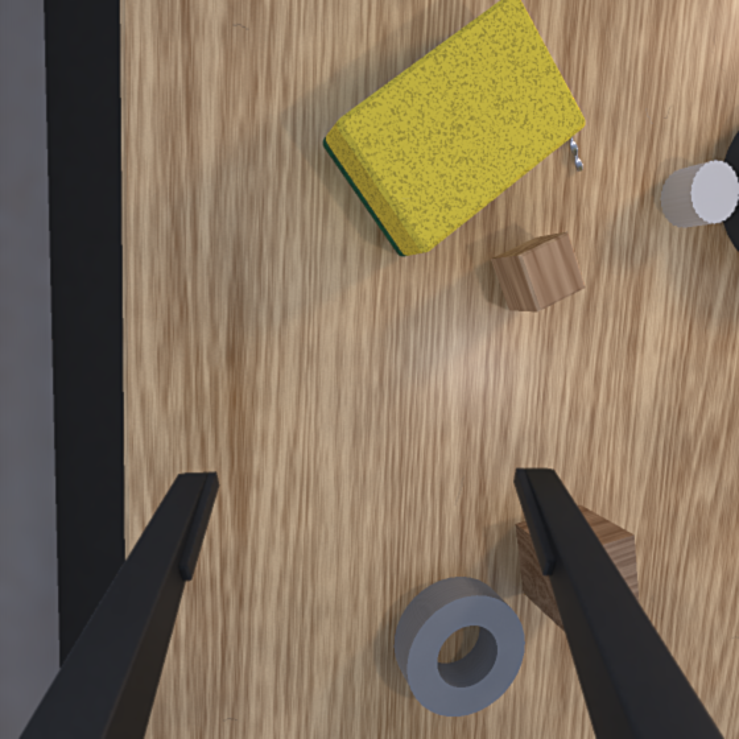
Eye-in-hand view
Depth estimate for point <733, 672>, please.
[A] 10.1 cm [B] 65.7 cm [C] 18.8 cm [D] 35.2 cm
Answer:
D
Depth estimate for the cap at <700, 194>, please.
[A] 27.6 cm [B] 19.7 cm
Answer:
A
Depth estimate for the sponge at <455, 128>, please.
[A] 39.2 cm [B] 13.0 cm [C] 68.2 cm [D] 22.5 cm
Answer:
D
Depth estimate for the block at <539, 272>, please.
[A] 4.5 cm [B] 7.9 cm [C] 24.8 cm [D] 14.0 cm
Answer:
C
Depth estimate for point <413, 358>, please.
[A] 26.6 cm [B] 14.3 cm
Answer:
A
Depth estimate for point <635, 442>, please.
[A] 52.7 cm [B] 30.8 cm [C] 90.2 cm [D] 154.4 cm
Answer:
B
I'd like the distance from the camera to point <157, 122>.
[A] 9.7 cm [B] 14.7 cm [C] 22.3 cm
Answer:
C
